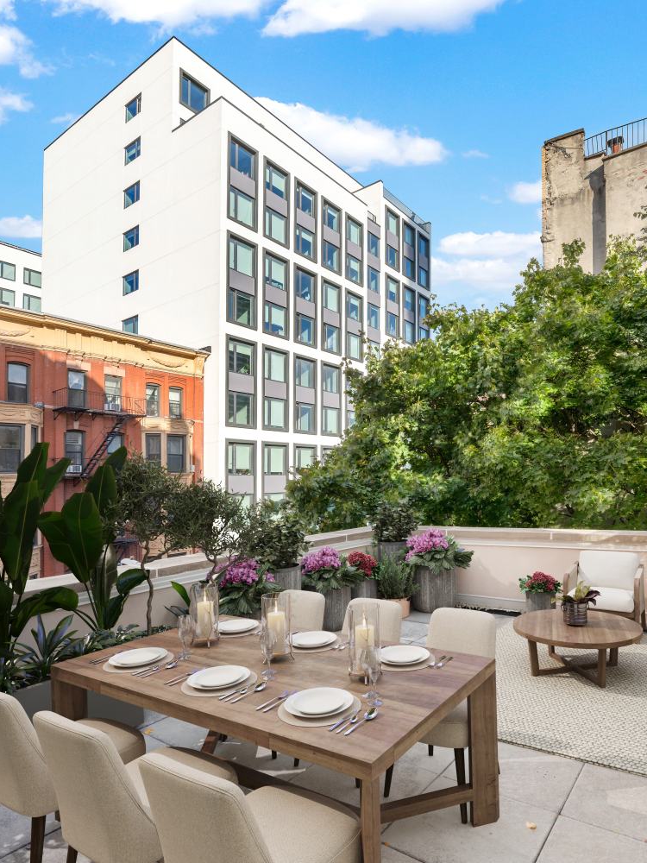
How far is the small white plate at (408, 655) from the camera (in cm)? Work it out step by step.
Edges: (380, 655), (431, 655)
Actual size ≈ 24.1 cm
Size in pixels = 431 - 380 = 51 px
Focal length ≈ 560 px
Depth = focal length × actual size / size in pixels = 560 × 24.1 / 51 = 264.6 cm
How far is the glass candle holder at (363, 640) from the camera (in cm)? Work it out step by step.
Edges: (362, 602), (364, 676)
Actual size ≈ 32.6 cm
Size in pixels = √((364 - 362)² + (676 - 602)²) = 74 px
Depth = focal length × actual size / size in pixels = 560 × 32.6 / 74 = 246.7 cm
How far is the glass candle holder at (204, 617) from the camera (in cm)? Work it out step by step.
Edges: (205, 581), (204, 645)
Actual size ≈ 33.6 cm
Size in pixels = √((205 - 204)² + (645 - 581)²) = 64 px
Depth = focal length × actual size / size in pixels = 560 × 33.6 / 64 = 294.0 cm
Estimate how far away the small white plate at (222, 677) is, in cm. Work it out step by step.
Edges: (188, 683), (250, 671)
Actual size ≈ 26.9 cm
Size in pixels = √((250 - 188)² + (683 - 671)²) = 63 px
Depth = focal length × actual size / size in pixels = 560 × 26.9 / 63 = 239.1 cm
